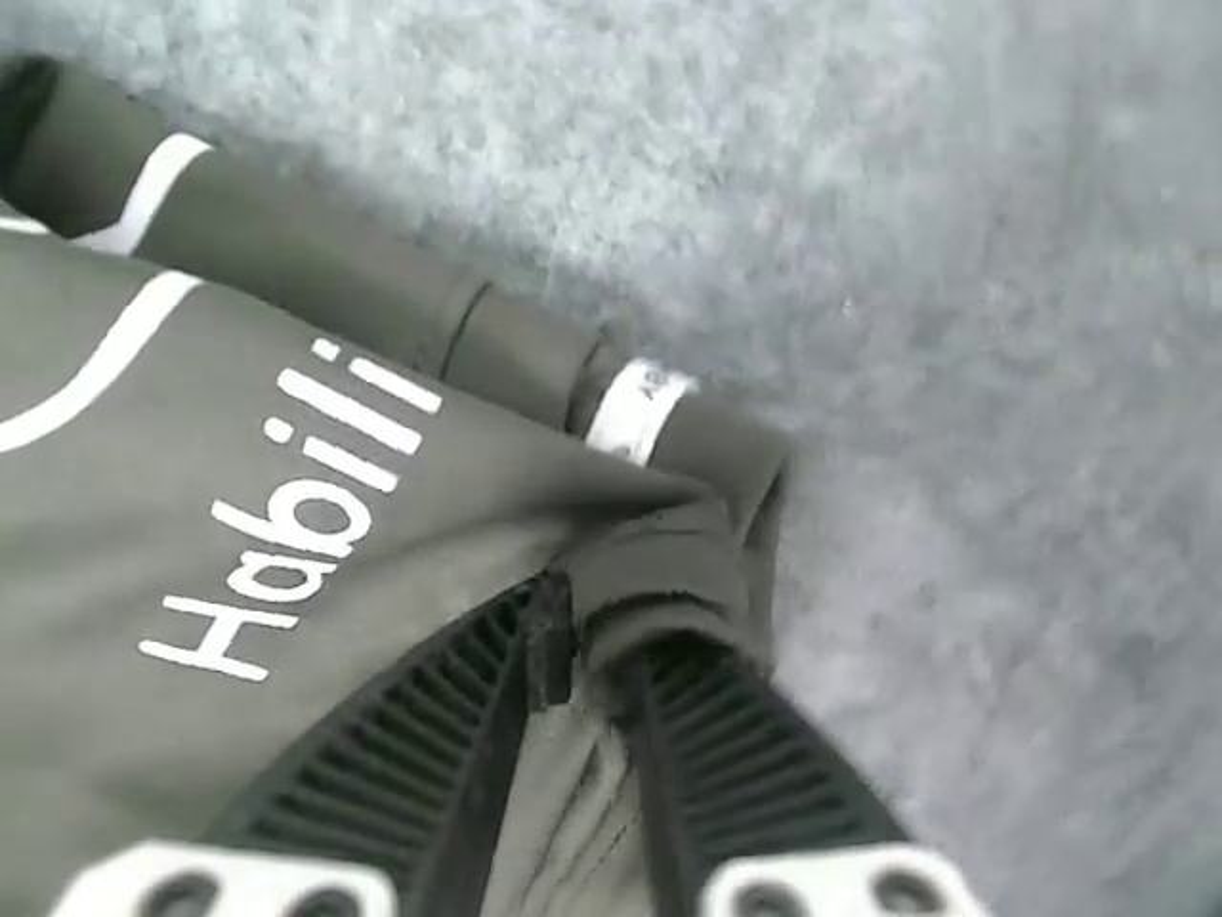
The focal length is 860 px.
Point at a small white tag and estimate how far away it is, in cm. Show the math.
Pixel: (640, 405)
Edge pixels: (611, 452), (664, 367)
Size in pixels = sqrt((664 - 611)^2 + (452 - 367)^2) = 100 px
True size ≈ 1.5 cm
Depth = focal length * true size / size in pixels = 860 * 1.5 / 100 = 12.9 cm
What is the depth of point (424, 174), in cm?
13.9
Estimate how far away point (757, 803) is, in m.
0.087
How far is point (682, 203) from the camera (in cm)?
14.0
